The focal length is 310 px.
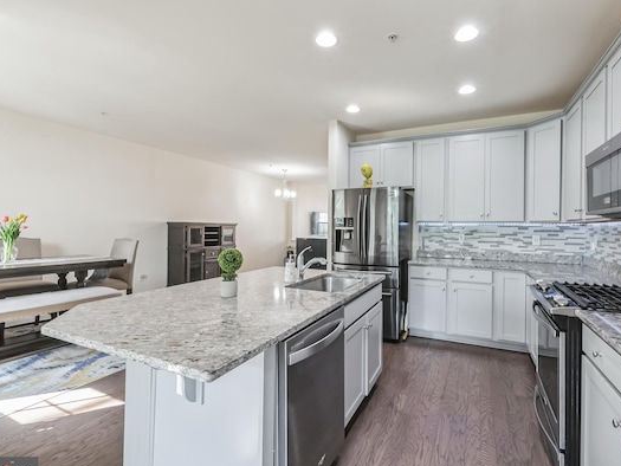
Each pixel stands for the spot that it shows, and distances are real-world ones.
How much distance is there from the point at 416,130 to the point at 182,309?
369 cm

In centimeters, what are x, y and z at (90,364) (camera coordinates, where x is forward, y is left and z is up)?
(303, 201, -121)

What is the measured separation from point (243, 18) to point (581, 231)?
3.78 metres

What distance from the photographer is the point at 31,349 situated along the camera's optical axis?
11.2ft

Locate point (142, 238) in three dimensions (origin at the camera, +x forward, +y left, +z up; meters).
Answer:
(5.67, 2.90, -0.09)

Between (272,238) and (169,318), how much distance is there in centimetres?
748

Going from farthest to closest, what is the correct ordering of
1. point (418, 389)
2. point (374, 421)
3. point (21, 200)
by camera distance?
point (21, 200)
point (418, 389)
point (374, 421)

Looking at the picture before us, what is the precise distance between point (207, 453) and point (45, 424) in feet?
5.60

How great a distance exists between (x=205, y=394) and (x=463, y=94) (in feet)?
10.8

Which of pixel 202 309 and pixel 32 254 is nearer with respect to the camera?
pixel 202 309

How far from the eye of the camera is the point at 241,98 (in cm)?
342

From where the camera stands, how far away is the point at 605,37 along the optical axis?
198 centimetres

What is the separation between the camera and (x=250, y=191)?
26.5 ft

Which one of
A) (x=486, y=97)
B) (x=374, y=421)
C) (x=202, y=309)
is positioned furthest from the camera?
(x=486, y=97)

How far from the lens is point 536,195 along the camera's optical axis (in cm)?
303

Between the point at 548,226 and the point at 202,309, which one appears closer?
the point at 202,309

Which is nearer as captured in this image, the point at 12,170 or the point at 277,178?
the point at 12,170

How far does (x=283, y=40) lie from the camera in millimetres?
2293

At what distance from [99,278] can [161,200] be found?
2034 millimetres

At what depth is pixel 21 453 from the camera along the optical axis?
6.25 ft

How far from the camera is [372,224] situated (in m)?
3.54

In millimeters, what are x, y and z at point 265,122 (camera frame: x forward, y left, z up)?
(4154, 572, 1471)

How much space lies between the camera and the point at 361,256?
360cm
